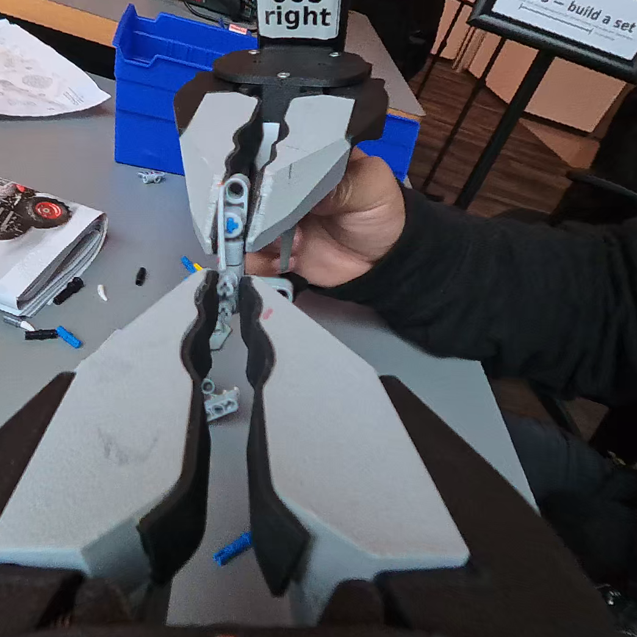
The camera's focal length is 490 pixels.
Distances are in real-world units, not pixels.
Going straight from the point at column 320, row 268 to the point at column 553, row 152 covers 190.2 inches.
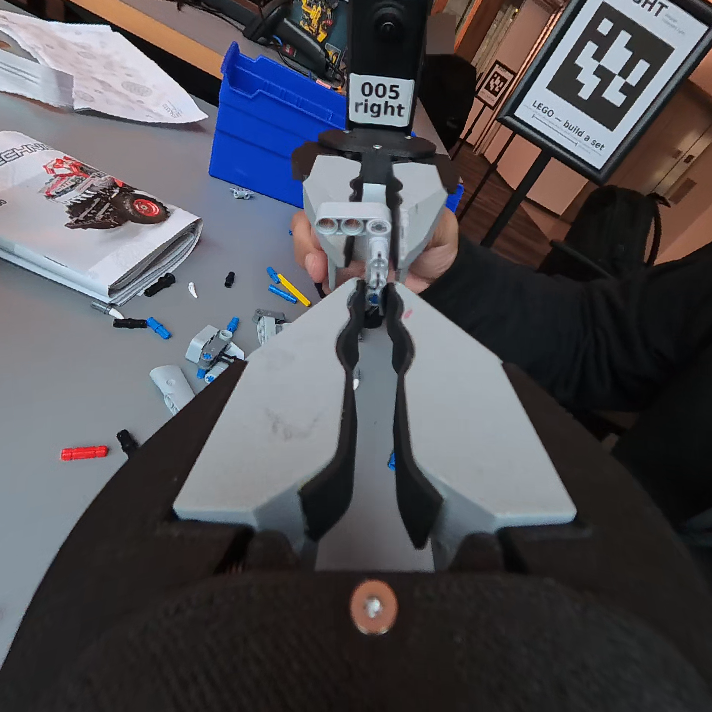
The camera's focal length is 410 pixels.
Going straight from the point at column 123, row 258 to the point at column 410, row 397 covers 9.1 inches.
